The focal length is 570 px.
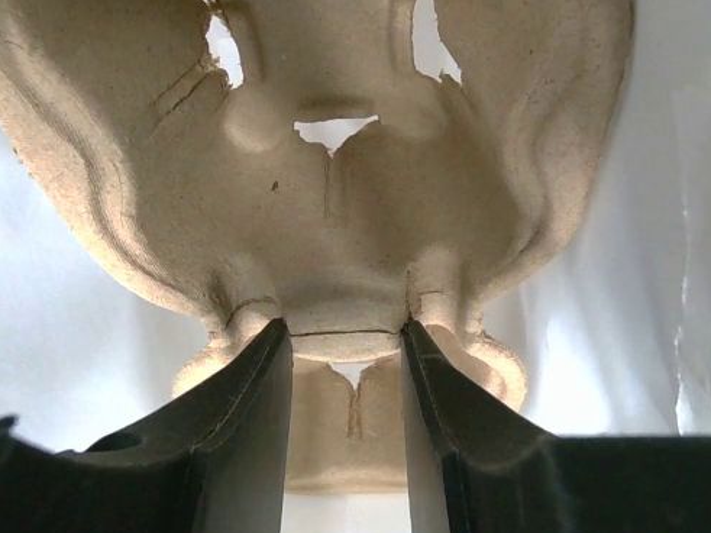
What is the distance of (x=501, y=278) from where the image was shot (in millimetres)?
130

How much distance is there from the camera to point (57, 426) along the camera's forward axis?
0.312 meters

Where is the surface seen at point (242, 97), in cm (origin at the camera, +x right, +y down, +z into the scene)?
(-2.6, -3.8, 12.9)

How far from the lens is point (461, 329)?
0.136 metres

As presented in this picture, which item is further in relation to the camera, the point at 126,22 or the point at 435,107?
the point at 435,107

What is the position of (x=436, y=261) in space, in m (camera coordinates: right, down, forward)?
(0.019, -0.001, 0.132)

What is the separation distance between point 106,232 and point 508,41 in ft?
0.290

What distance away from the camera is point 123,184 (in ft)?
0.372

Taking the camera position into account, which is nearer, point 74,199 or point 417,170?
point 74,199

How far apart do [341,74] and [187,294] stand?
6.1cm

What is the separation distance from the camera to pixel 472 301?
0.440 ft

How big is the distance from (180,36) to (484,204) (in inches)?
2.91

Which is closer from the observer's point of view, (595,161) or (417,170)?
(595,161)

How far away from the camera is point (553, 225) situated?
0.123 metres

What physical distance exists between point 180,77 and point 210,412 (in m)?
0.070

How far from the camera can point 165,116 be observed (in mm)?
117

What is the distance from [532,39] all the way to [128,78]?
76 mm

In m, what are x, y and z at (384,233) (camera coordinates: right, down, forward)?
(0.007, -0.008, 0.134)

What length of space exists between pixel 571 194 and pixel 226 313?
82mm

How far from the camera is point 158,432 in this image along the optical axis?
77 mm

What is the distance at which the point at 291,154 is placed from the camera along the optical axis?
5.31 inches
